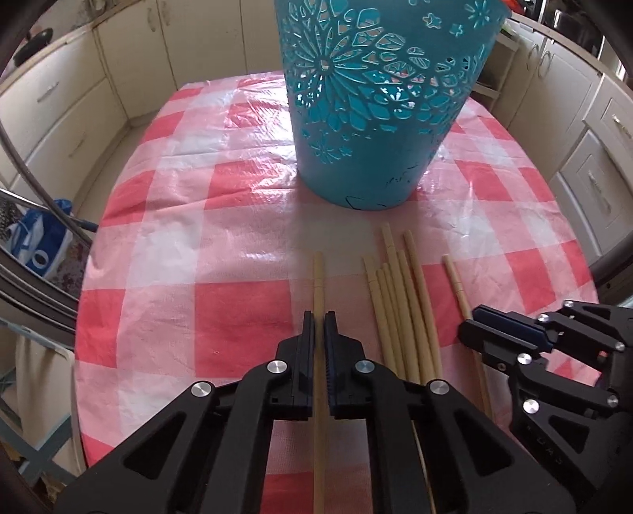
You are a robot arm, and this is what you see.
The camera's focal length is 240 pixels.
What's the camera depth reading for the surface at (x=268, y=110) (cm)? Leave out the unit. Answer: 22.8
How far away does the surface at (x=421, y=239) sit from the point where this was shot (cm)? Leave out the unit. Answer: 15.9
Distance from camera: which is greater, the surface at (x=241, y=392) or the surface at (x=247, y=186)? Answer: surface at (x=247, y=186)
If you measured straight from the surface at (x=241, y=392) to the surface at (x=283, y=378) with a ruler, what would you get (cm)? Leave out the unit. Answer: 1.6
Distance between the surface at (x=421, y=239) and the surface at (x=446, y=206) please
I need it in cm. Leave out the unit. Answer: 4.6
How far back from the lens is the surface at (x=283, y=378) (cm)? Leave out the unit. Answer: 7.6
